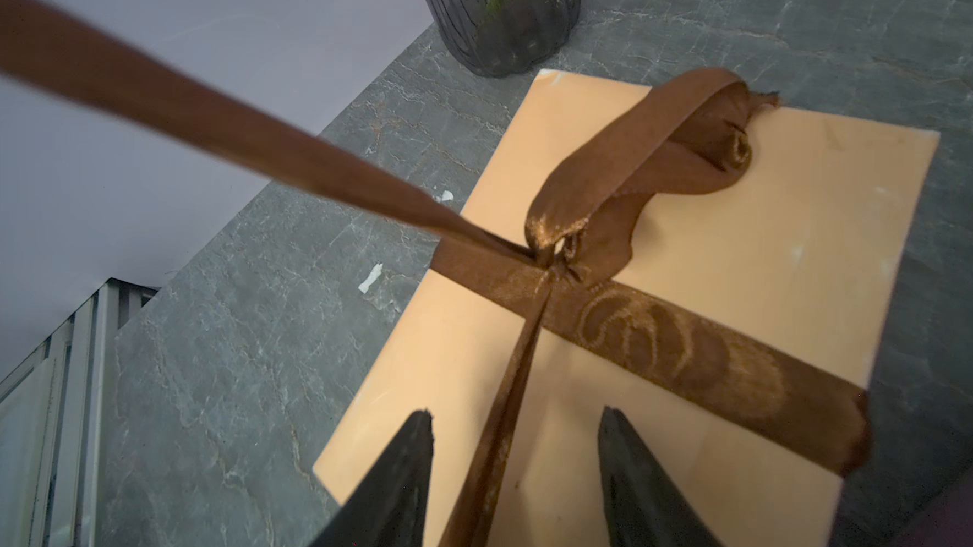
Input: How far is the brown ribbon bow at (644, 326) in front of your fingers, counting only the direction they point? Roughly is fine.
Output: 2 centimeters
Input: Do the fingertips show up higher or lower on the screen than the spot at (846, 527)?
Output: Higher
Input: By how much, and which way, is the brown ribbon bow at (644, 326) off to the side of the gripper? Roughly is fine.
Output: Right: 4 centimeters
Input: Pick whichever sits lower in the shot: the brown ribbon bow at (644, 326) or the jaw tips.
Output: The jaw tips
